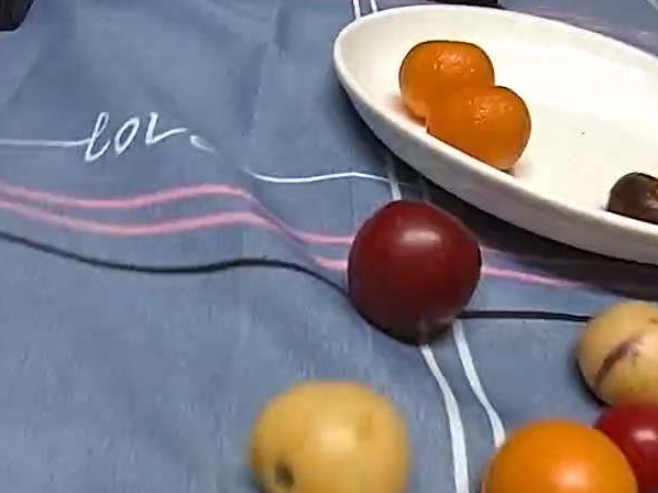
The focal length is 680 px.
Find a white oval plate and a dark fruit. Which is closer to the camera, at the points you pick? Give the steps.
White oval plate: at (609, 108), depth ≈ 38.9 cm
Dark fruit: at (413, 258), depth ≈ 20.2 cm
Compare the depths: 20.2 < 38.9
Closer to the camera: dark fruit
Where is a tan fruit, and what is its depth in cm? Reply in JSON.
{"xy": [633, 351], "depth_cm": 20.2}
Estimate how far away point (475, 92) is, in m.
0.271
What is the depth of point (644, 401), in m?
0.184
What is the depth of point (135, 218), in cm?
23.5
